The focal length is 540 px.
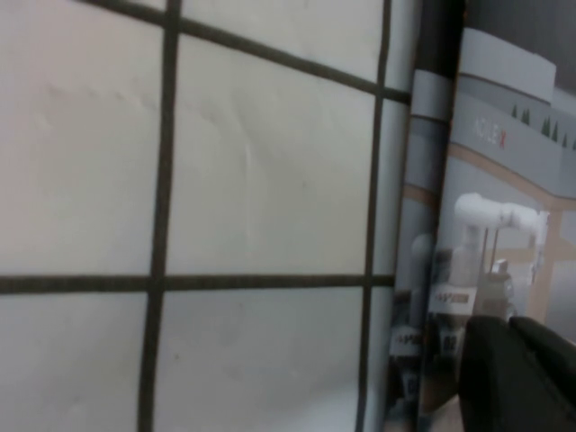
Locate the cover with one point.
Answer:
[504,180]

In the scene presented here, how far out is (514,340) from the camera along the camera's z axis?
0.325 feet

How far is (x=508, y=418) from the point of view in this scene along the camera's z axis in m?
0.075

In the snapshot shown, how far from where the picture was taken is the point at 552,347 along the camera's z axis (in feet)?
0.315

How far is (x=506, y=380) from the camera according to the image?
8.5 centimetres

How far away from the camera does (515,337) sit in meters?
0.101
